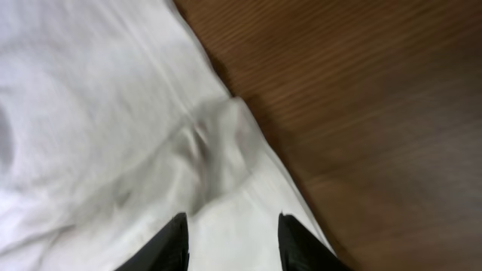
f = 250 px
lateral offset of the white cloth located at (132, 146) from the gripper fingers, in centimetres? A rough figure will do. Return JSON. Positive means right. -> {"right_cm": -6}
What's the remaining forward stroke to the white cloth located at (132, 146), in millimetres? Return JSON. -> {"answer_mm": 60}
